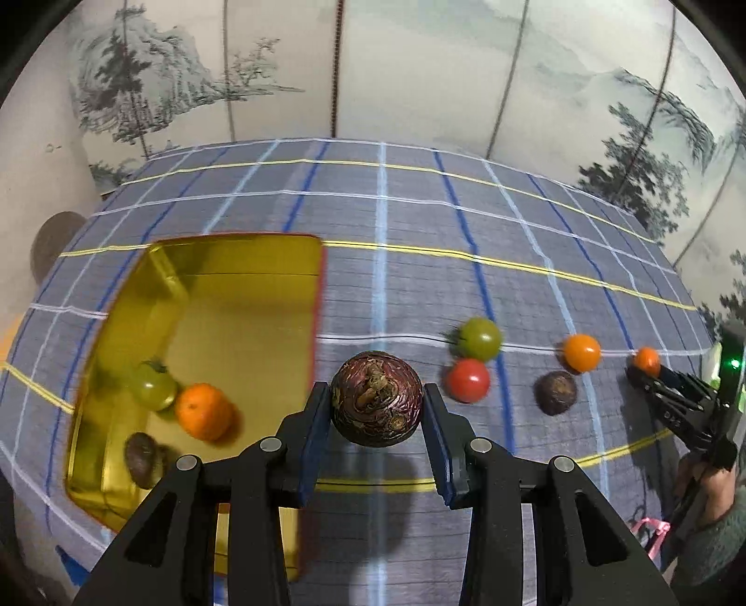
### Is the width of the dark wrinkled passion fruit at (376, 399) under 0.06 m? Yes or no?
yes

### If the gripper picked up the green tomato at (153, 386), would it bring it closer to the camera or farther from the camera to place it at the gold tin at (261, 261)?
farther

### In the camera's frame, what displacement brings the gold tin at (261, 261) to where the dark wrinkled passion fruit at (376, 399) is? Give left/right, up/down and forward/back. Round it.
right: 0.10 m / down: 0.08 m / back: 0.14 m

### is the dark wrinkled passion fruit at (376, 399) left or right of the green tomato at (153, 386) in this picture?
right

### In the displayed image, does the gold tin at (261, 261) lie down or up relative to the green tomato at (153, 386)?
up

